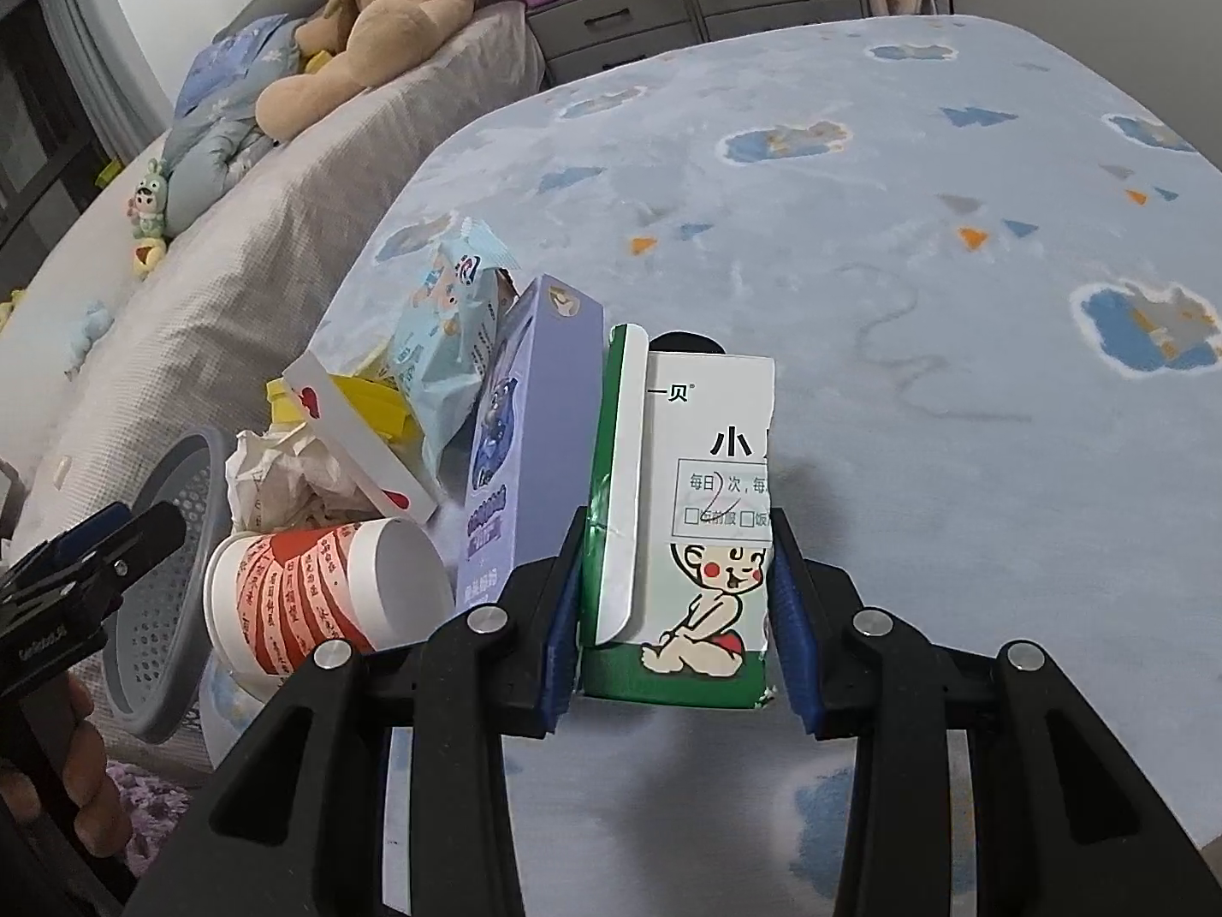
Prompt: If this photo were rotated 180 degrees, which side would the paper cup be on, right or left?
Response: right

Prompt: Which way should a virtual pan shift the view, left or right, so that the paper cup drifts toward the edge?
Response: right

